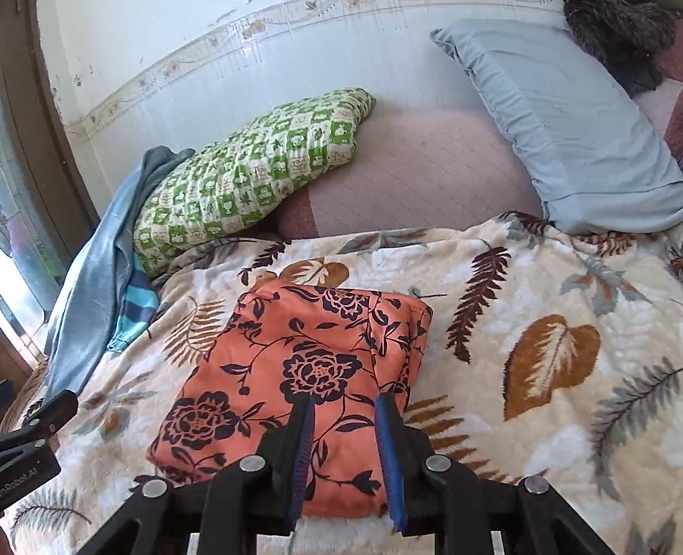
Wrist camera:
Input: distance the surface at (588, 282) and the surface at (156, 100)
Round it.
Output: about 48 in
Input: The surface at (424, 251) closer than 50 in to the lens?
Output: yep
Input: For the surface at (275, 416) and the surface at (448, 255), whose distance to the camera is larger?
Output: the surface at (448, 255)
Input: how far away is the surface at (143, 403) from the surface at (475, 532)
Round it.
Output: about 18 in
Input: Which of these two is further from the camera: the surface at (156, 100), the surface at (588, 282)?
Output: the surface at (156, 100)
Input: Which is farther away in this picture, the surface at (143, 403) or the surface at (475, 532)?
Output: the surface at (143, 403)
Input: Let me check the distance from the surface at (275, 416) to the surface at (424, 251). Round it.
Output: about 13 in
